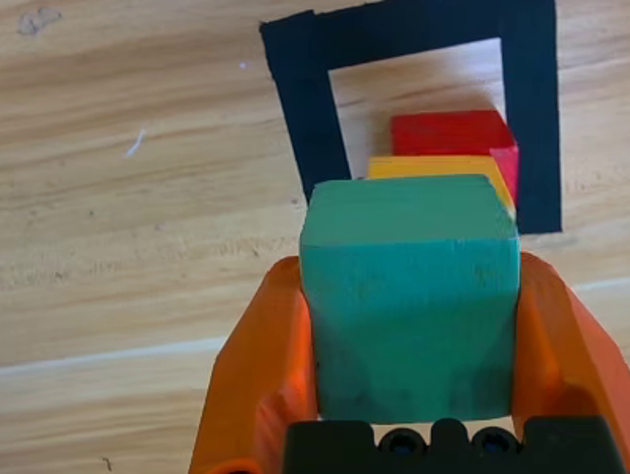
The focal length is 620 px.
estimated depth of the red cube @ <452, 135> ... 8.2in
Euclidean the spot at pixel <245, 266>–the red cube @ <452, 135> ... 4.2in
the green cube @ <409, 293> camera range ... 4.4in
farther from viewpoint the spot at pixel <209, 458> vs the tape rectangle @ <308, 95> ... The tape rectangle @ <308, 95>
the spot at pixel <245, 266> camera range ... 10.6in
true distance the green cube @ <409, 293> to the tape rectangle @ <308, 95> ... 5.3in
the spot at pixel <169, 155> depth ... 9.7in
